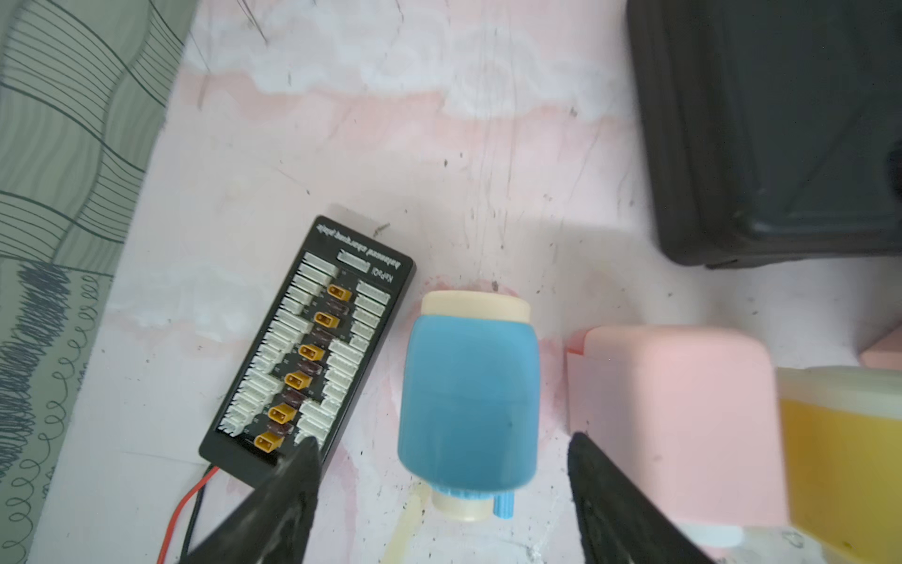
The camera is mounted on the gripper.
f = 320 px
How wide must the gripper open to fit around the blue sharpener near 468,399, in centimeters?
5.1 cm
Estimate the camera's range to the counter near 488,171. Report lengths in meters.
0.215 m
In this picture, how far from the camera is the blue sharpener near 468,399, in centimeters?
11.1 cm
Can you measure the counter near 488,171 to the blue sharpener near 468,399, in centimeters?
15.1 cm
